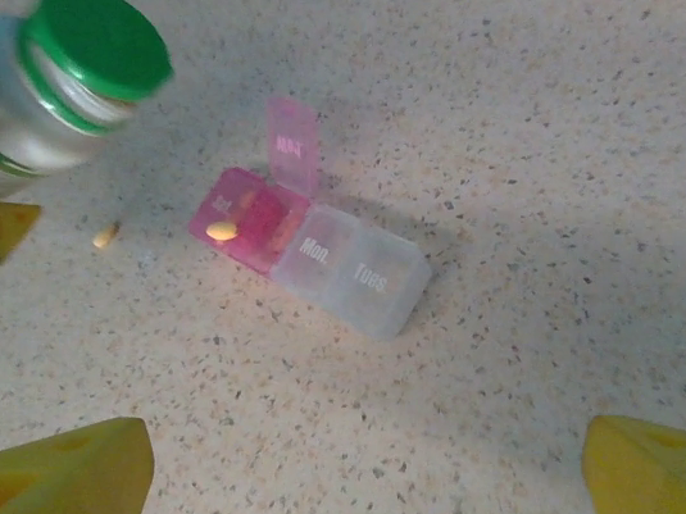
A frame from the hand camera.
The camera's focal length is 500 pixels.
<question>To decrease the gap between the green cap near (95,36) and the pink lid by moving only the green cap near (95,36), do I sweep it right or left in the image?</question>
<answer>right</answer>
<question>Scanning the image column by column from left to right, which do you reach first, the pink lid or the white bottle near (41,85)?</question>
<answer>the white bottle</answer>
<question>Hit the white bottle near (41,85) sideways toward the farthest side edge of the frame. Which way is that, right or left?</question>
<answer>right</answer>
